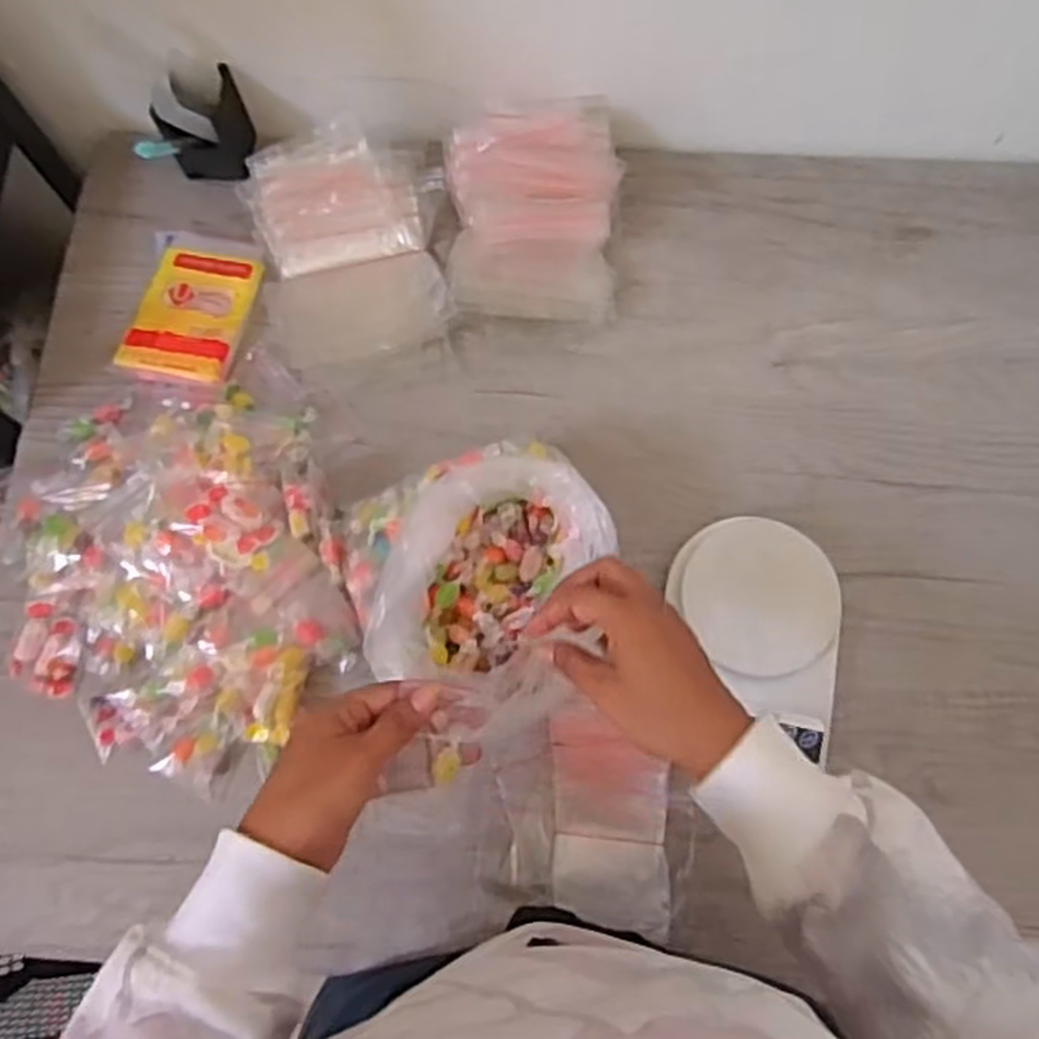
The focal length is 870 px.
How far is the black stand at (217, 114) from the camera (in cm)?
73.8
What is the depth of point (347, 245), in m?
0.685
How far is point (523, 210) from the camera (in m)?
0.677
